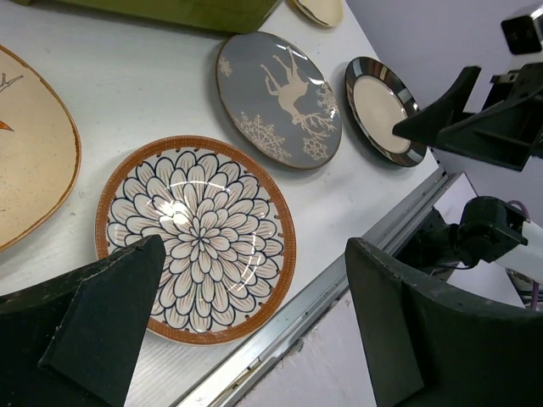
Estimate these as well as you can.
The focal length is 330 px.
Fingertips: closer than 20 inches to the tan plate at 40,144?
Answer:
Yes.
